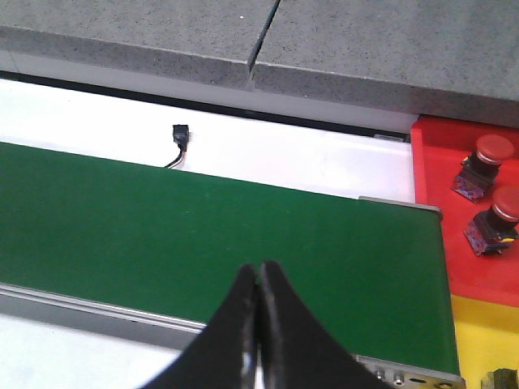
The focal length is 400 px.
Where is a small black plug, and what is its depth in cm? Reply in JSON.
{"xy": [181, 130], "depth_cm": 52.5}
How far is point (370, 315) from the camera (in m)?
0.311
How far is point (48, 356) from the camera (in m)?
0.350
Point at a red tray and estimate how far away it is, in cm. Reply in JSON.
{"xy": [442, 142], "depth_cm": 52.1}
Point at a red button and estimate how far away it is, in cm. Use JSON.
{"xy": [505, 196], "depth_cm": 38.1}
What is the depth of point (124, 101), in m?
0.584
